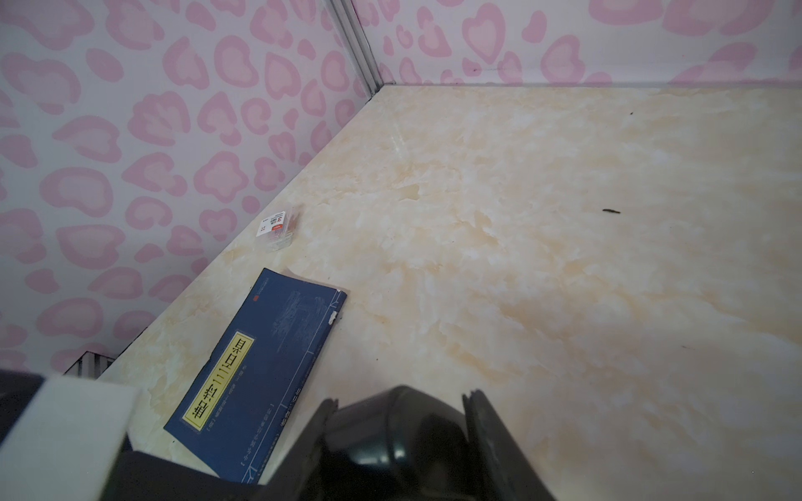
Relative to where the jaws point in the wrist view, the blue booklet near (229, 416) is 0.174 metres down.
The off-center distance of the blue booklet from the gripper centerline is 0.165 metres left.
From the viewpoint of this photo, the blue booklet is 0.277 metres away.
